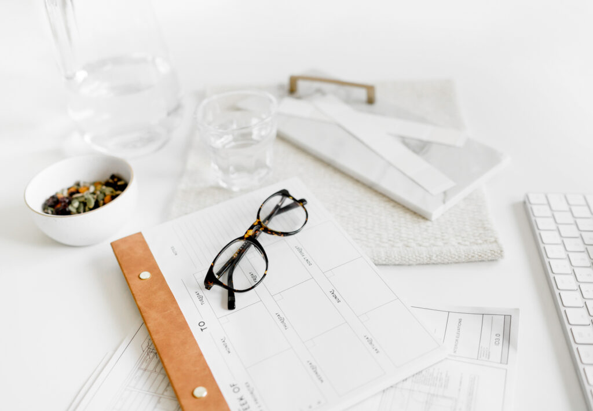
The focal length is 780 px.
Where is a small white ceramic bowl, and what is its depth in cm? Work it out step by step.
Position in the image: (89, 219)
Opposite edges: (29, 209), (136, 189)
Size in the image = √((136 − 29)² + (209 − 189)²) = 109 px
True size ≈ 11.6 cm
Depth = focal length × true size / size in the image = 780 × 11.6 / 109 = 83.0 cm
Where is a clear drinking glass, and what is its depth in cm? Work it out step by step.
Position in the image: (238, 136)
Opposite edges: (236, 92), (242, 188)
Size in the image = √((242 − 236)² + (188 − 92)²) = 96 px
True size ≈ 11.1 cm
Depth = focal length × true size / size in the image = 780 × 11.1 / 96 = 90.2 cm
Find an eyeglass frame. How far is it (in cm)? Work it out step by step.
Position in the image: (253, 242)
Opposite edges: (208, 289), (294, 198)
Size in the image = √((294 − 208)² + (289 − 198)²) = 125 px
True size ≈ 12.6 cm
Depth = focal length × true size / size in the image = 780 × 12.6 / 125 = 78.6 cm
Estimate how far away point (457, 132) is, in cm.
95.3
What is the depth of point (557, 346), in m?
0.73
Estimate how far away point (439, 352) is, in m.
0.70
